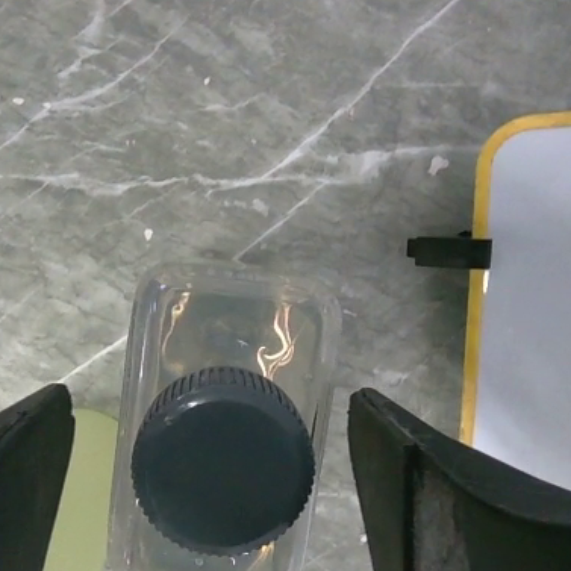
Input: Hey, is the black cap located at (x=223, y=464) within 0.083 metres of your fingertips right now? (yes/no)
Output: Yes.
